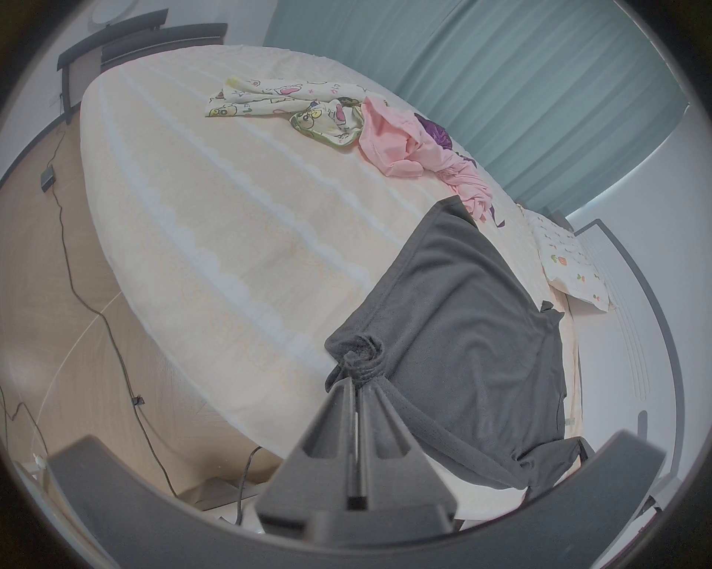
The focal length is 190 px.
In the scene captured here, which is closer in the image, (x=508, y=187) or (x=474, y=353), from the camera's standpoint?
(x=474, y=353)

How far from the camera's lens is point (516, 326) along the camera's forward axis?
0.861ft

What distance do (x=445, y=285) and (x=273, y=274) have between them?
17.7cm

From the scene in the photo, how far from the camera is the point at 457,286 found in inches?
8.63

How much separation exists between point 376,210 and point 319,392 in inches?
7.66

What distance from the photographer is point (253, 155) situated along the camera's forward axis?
0.17 metres

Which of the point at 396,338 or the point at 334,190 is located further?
the point at 334,190

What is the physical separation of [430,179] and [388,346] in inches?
13.82

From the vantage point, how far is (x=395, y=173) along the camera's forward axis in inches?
10.66

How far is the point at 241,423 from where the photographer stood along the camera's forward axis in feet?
0.32

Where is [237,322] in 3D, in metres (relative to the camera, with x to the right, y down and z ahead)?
(-0.074, 0.023, 0.109)

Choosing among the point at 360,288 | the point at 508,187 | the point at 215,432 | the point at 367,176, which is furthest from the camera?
the point at 508,187

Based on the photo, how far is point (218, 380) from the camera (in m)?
0.10

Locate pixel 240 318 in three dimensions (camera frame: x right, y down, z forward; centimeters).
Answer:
(-7.3, 2.1, 11.0)

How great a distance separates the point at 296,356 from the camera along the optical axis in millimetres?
117

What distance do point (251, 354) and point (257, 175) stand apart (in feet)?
0.54

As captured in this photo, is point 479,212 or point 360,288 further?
point 479,212

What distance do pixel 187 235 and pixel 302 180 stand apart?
0.12 m

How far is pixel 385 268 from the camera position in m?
0.18

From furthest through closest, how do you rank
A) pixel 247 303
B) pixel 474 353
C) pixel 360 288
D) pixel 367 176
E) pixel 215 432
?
pixel 215 432 > pixel 367 176 > pixel 474 353 > pixel 360 288 > pixel 247 303

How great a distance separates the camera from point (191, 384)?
96 millimetres

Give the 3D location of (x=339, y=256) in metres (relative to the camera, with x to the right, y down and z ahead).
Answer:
(-0.014, -0.025, 0.166)

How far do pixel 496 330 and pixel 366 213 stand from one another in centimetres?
23.4
